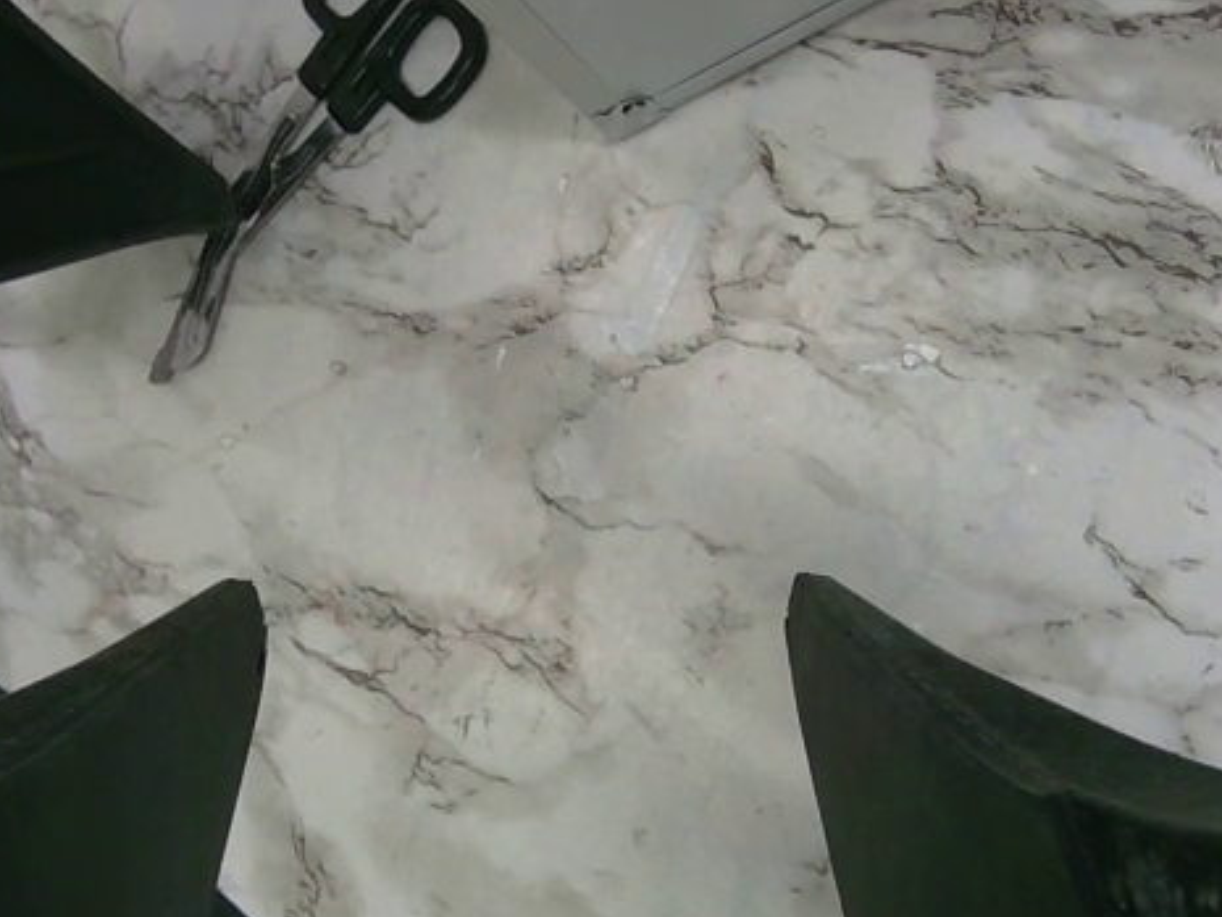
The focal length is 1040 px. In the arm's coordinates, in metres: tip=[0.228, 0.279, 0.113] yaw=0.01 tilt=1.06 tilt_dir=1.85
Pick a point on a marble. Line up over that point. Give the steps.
Marble: at (986, 313)
Where the gripper would land: (722, 598)
Gap right in the image ≈ 0.062 m
Gap up in the image ≈ 0.058 m
Image right, in the arm's axes = (cos(yaw), sin(yaw)) = (cos(0.01), sin(0.01)) = (1.000, 0.010)
Image up, in the arm's axes = (-sin(yaw), cos(yaw)) = (-0.010, 1.000)
Move = gap right * image right + gap up * image up = 0.062 * (1.000, 0.010) + 0.058 * (-0.010, 1.000) = (0.061, 0.059) m
Goal = tip + move = (0.228, 0.279) + (0.061, 0.059) = (0.289, 0.338) m
Length of the move = sqrt(0.061^2 + 0.059^2) = 0.085 m
Lined up before moving (within 0.02 m)? 0.085 >= 0.02, so no
